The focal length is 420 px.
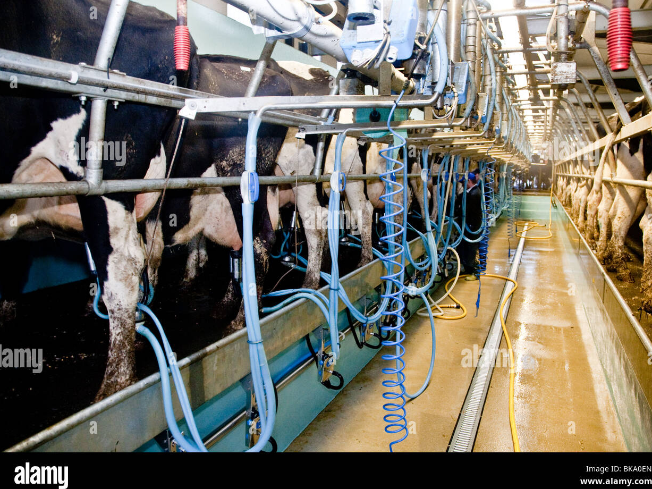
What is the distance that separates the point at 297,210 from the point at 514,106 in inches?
214

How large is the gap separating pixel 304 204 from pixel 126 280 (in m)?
2.10

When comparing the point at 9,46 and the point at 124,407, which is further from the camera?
the point at 9,46

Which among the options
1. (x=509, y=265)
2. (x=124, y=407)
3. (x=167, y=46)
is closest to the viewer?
(x=124, y=407)

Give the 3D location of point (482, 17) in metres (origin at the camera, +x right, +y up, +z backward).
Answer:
(1.18, 1.71, -3.17)

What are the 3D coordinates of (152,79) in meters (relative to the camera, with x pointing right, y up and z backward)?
(-0.79, 0.75, -1.94)

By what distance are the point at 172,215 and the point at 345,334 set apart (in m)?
1.42

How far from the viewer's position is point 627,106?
17.4ft

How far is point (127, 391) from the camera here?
51.7 inches

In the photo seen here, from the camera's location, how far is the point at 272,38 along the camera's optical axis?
1.49 m

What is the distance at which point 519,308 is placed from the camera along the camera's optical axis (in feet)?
16.2

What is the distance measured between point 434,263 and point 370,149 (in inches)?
68.0

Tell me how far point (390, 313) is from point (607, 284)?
282 cm

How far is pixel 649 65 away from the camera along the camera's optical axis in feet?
24.4

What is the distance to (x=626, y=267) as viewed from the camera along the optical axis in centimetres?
443

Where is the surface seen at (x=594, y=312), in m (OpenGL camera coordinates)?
(2.73, -0.69, -4.24)

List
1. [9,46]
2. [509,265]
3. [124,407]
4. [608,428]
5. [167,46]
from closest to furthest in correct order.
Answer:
[124,407] < [9,46] < [167,46] < [608,428] < [509,265]

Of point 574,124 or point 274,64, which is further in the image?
point 574,124

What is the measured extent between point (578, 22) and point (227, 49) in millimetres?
2997

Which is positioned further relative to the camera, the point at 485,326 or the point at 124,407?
the point at 485,326

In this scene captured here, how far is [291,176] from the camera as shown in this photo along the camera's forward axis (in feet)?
7.98

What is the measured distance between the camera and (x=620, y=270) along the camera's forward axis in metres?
4.35
